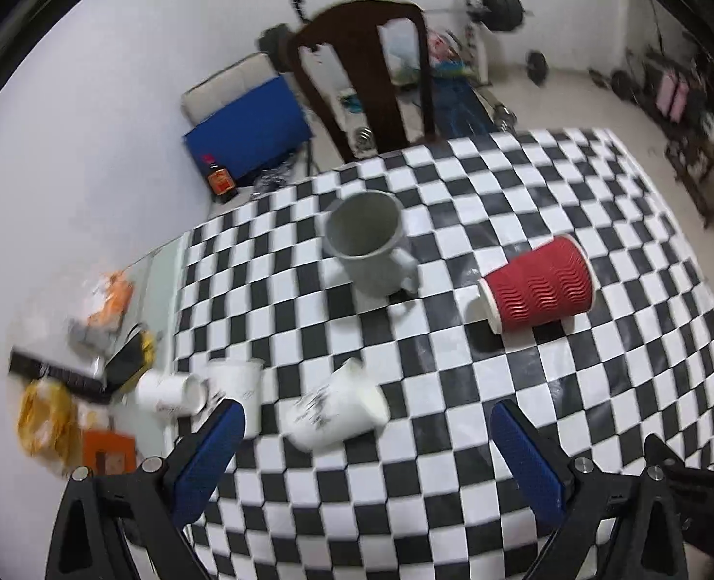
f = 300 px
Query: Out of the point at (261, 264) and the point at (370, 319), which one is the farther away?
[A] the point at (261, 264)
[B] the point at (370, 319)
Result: [A]
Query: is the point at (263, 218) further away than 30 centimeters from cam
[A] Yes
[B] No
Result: [A]
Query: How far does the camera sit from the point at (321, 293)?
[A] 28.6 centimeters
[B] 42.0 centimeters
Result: [B]
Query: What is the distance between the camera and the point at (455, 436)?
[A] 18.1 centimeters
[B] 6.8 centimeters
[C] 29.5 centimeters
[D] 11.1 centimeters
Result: [C]
